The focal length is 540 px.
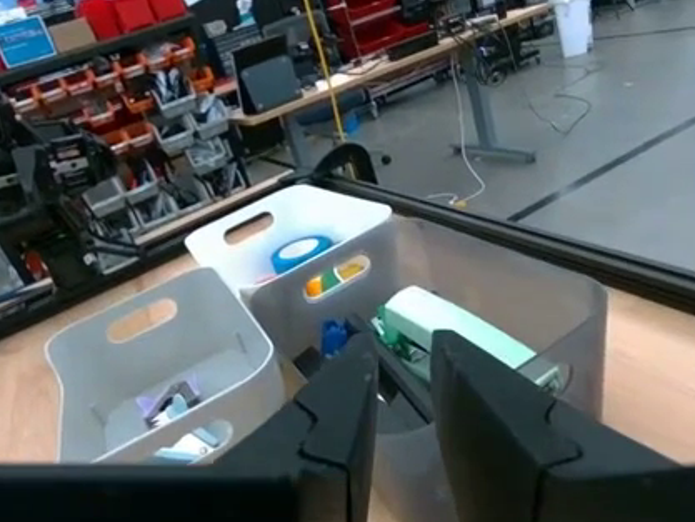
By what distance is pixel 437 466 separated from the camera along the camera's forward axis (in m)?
0.225

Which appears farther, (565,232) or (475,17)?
(475,17)

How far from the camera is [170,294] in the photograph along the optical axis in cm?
44.4

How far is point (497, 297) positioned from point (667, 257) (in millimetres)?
1851

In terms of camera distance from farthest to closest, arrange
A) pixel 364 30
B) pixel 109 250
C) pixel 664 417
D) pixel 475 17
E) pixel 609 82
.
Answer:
pixel 364 30 → pixel 609 82 → pixel 475 17 → pixel 109 250 → pixel 664 417

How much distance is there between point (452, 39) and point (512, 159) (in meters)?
0.797

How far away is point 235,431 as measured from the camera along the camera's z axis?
0.287 m

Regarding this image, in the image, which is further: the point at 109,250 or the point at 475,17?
the point at 475,17

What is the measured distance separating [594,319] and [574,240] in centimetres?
20.7

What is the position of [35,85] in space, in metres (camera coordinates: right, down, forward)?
(-1.240, -0.696, 2.135)

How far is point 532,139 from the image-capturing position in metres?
3.273

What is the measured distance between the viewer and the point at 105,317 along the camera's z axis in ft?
1.399

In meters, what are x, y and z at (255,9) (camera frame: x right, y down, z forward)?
(-0.780, -2.137, 4.576)

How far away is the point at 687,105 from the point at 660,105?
0.151 metres

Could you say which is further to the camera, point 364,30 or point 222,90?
point 364,30

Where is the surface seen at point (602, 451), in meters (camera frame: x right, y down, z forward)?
(0.029, 0.021, 0.060)

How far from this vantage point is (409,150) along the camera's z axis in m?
3.841

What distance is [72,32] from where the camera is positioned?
6.917 feet

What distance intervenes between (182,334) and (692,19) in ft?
16.745

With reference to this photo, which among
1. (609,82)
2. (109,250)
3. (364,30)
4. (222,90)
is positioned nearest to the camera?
(109,250)

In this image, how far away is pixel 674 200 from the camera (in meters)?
2.191

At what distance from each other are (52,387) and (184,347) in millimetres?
164

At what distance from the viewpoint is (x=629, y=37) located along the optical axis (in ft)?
14.794
